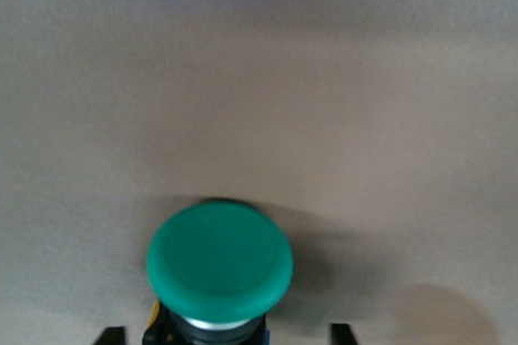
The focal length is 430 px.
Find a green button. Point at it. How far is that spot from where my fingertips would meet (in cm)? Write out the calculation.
Where the fingertips would meet: pixel (229, 341), depth ≈ 16.4 cm
Green button: pixel (220, 257), depth ≈ 11.3 cm
Ahead = object depth - fingertip depth = 11.3 - 16.4 = -5.1 cm
Right of the fingertips ≈ 0.1 cm
Down from the fingertips ≈ -4.2 cm
Distance = √(ahead² + right² + down²) = √((-5.1)² + 0.1² + (-4.2)²) = 6.6 cm
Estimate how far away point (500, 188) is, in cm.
11.8
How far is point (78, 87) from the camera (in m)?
0.108
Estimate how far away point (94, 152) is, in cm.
11.9
